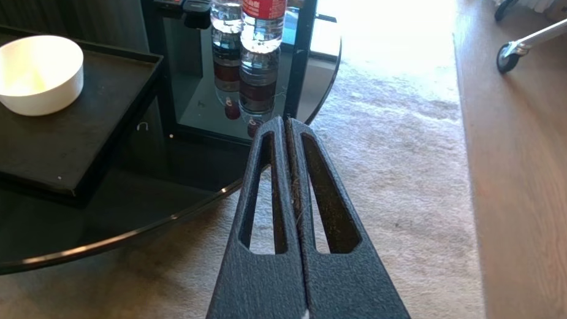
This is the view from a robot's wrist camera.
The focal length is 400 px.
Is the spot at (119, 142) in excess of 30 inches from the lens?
no
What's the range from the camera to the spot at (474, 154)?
1135 millimetres
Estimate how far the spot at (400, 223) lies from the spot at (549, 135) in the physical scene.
625 millimetres
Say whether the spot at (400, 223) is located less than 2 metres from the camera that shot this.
yes
